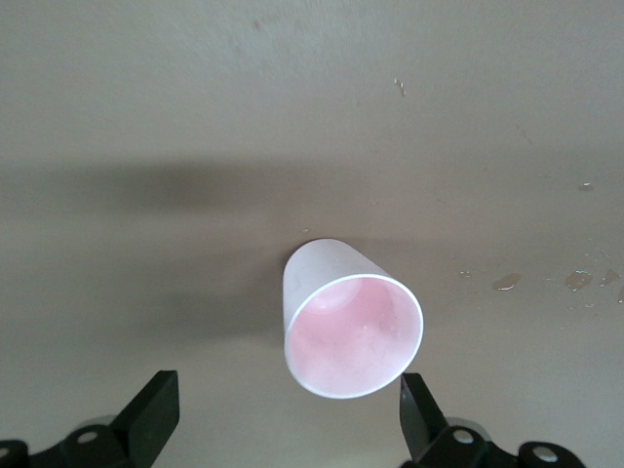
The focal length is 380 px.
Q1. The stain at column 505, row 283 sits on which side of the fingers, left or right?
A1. Pretty sure it's right.

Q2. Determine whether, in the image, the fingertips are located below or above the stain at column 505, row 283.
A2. The fingertips appear below the stain at column 505, row 283 in the image.

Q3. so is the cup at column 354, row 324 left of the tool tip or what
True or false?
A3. false

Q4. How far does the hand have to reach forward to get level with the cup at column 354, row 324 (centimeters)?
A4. The cup at column 354, row 324: 9.1 centimeters.

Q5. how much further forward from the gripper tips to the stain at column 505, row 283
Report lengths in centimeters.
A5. It's 14.9 centimeters.

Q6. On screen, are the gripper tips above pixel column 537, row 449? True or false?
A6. True.

